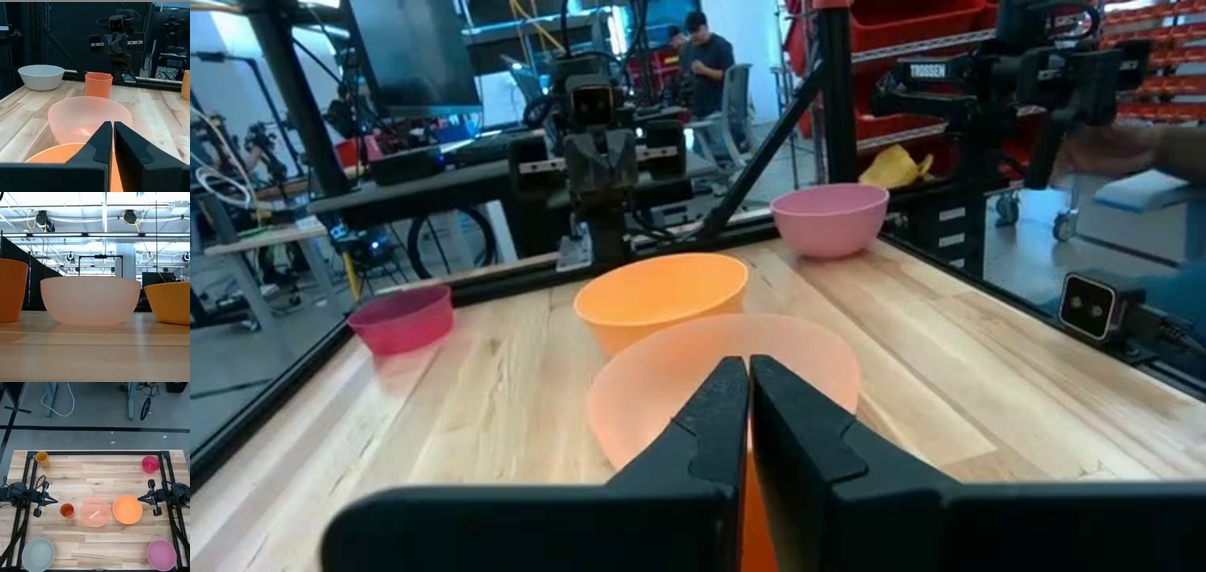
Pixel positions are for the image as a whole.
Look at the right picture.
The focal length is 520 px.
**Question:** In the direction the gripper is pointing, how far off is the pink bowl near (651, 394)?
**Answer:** 24.1 cm

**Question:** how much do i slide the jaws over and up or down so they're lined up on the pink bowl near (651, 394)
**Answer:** 5.0 cm to the left, then 15.0 cm down

